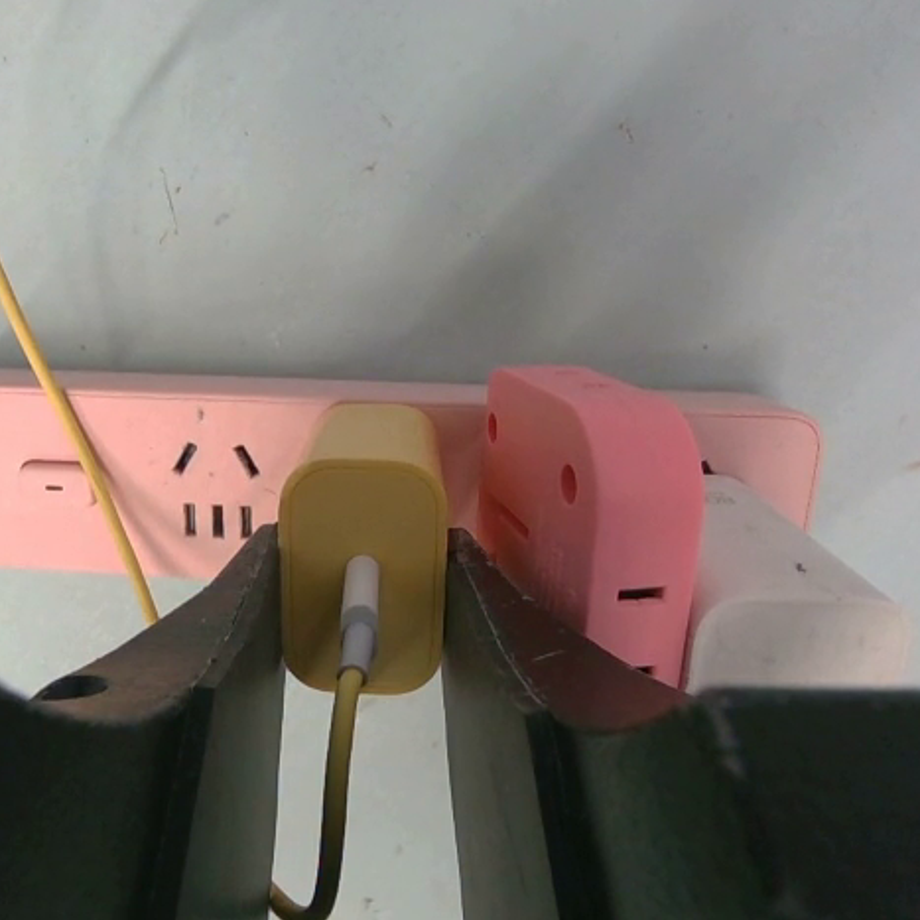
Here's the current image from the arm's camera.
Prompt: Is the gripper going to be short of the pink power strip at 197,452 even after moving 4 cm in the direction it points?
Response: no

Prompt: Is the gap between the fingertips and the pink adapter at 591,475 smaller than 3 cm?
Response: no

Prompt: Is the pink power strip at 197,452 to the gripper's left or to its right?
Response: Left!

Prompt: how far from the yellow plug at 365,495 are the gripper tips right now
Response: 1.1 in away.

